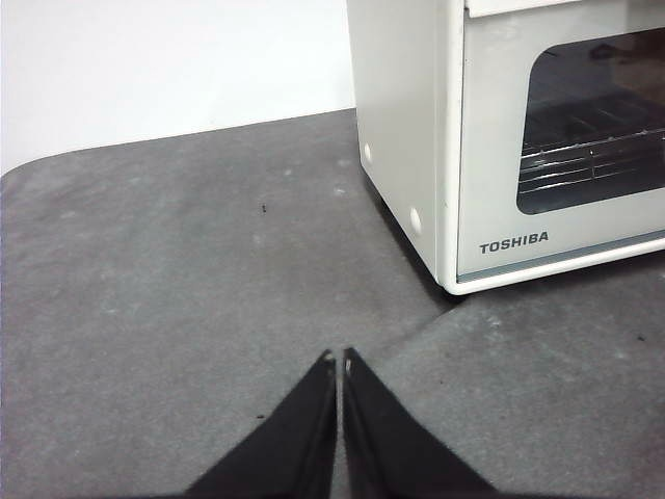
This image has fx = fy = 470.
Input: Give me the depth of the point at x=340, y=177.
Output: about 50.9 cm
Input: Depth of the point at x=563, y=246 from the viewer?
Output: about 28.0 cm
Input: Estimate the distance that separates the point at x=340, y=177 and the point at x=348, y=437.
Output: about 42.6 cm
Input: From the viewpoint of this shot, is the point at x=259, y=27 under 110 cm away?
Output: yes
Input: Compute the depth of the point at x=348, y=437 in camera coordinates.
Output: about 9.9 cm
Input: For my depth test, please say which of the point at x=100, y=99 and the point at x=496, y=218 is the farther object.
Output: the point at x=100, y=99
